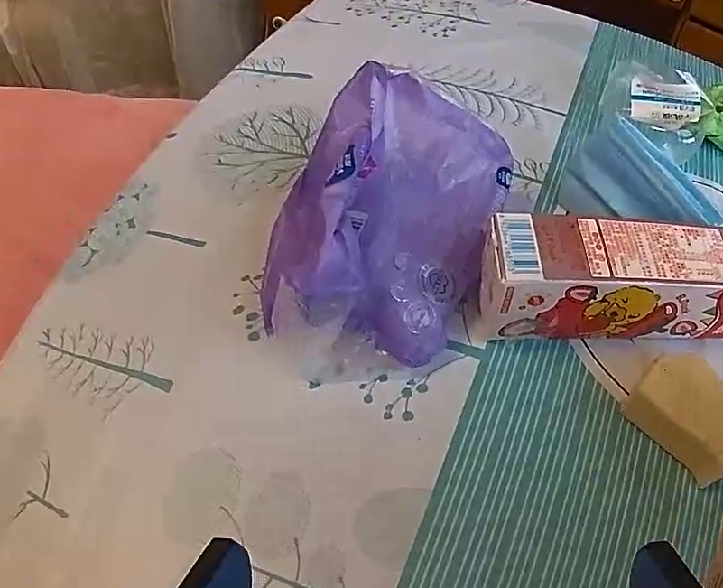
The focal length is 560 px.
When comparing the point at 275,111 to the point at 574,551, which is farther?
the point at 275,111

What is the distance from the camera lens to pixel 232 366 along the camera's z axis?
0.842ft

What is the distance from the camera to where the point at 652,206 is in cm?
26.9

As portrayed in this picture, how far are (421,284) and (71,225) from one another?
1.391 ft

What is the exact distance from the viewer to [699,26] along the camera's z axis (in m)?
0.75

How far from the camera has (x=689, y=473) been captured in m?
0.21

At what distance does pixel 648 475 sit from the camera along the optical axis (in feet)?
0.70

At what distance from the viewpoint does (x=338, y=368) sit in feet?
0.83

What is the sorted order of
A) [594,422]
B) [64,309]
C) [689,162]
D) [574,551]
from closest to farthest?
[574,551] < [594,422] < [64,309] < [689,162]

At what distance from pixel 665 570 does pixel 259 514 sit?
0.17m

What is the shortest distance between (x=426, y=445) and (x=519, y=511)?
4.9cm

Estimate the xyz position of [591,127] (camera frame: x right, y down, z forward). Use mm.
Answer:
(155, -123, 355)

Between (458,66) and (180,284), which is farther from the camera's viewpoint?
(458,66)

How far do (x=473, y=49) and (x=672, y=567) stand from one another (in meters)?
0.42

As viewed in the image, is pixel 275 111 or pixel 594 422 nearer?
pixel 594 422

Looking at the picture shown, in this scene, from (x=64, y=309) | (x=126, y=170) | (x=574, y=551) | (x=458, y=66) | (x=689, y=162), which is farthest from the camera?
(x=126, y=170)

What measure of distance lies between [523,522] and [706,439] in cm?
8.9

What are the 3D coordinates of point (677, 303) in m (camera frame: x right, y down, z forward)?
(0.142, 0.000, 0.222)

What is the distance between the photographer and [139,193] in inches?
13.13

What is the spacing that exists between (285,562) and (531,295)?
14.9 cm

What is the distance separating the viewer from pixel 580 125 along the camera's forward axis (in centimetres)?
35.7

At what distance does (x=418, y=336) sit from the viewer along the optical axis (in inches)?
9.46

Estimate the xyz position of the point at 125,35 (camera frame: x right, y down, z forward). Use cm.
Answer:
(-59.1, -66.1, 118.5)
